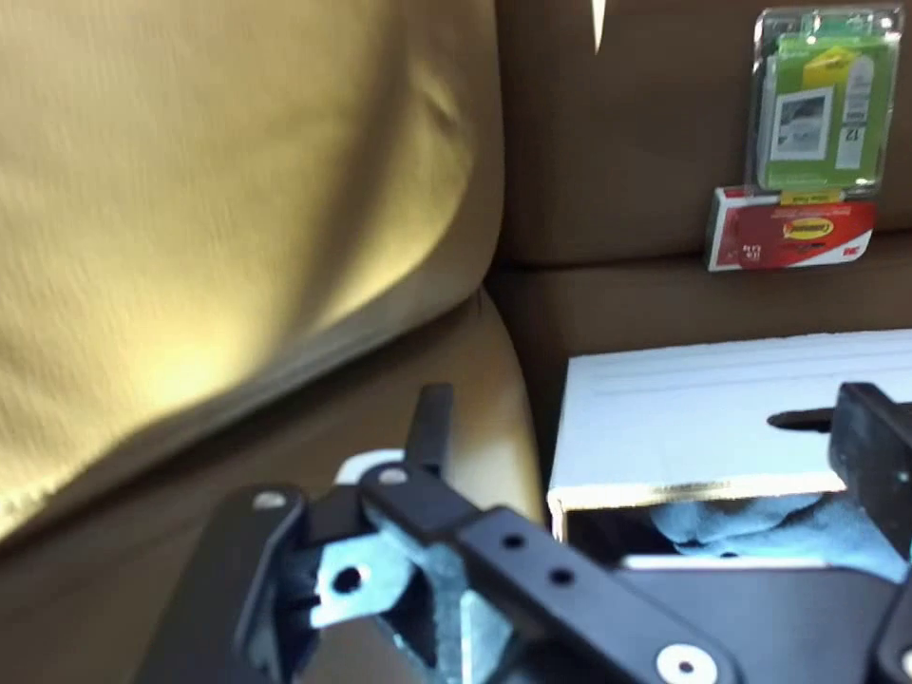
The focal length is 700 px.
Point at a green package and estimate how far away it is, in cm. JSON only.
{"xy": [832, 60], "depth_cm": 45.6}
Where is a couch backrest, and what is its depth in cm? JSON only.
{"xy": [625, 103], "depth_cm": 49.9}
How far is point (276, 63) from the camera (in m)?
0.20
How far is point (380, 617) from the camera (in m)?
0.12
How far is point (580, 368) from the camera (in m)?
0.51
